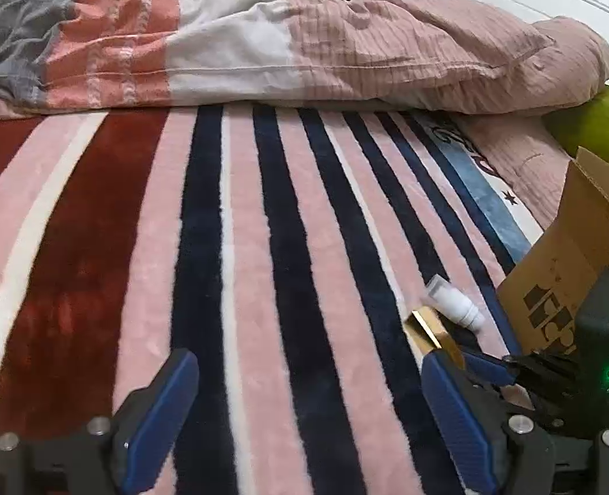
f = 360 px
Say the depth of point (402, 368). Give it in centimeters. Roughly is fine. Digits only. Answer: 23
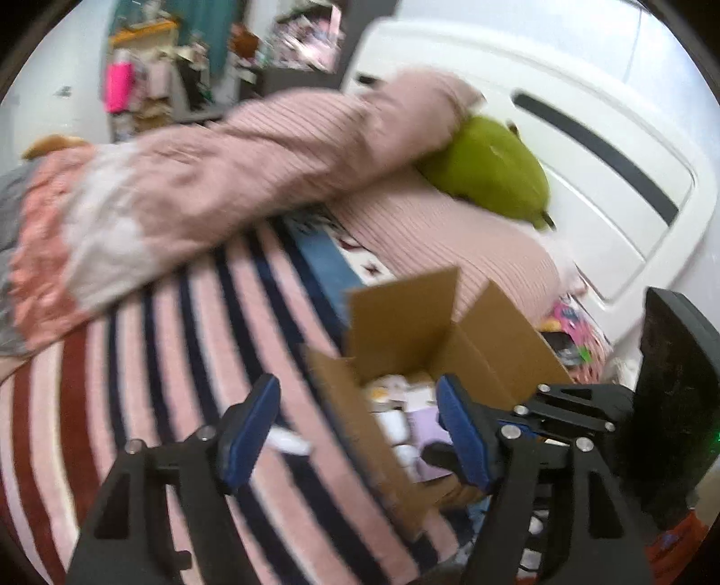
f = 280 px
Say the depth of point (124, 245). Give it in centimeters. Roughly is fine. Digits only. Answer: 30
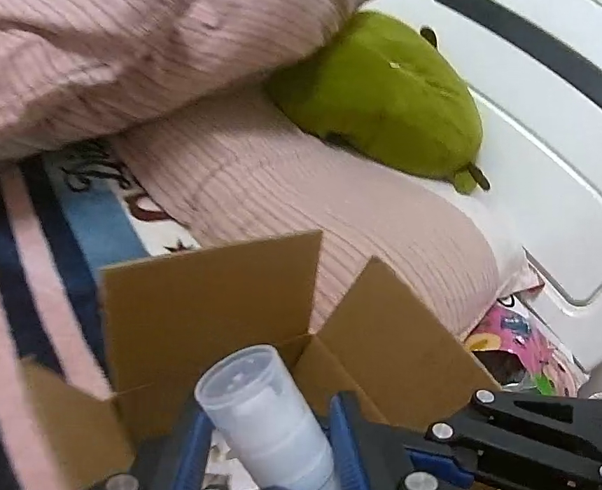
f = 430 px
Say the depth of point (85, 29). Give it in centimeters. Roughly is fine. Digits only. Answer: 34
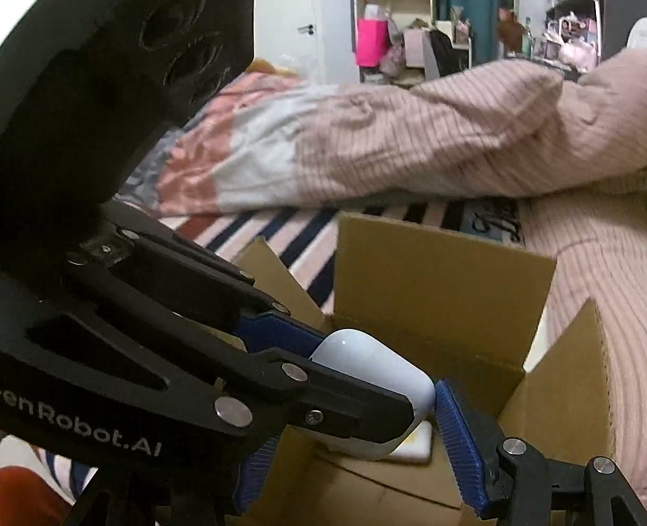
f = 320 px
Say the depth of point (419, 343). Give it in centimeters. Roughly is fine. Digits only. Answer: 20
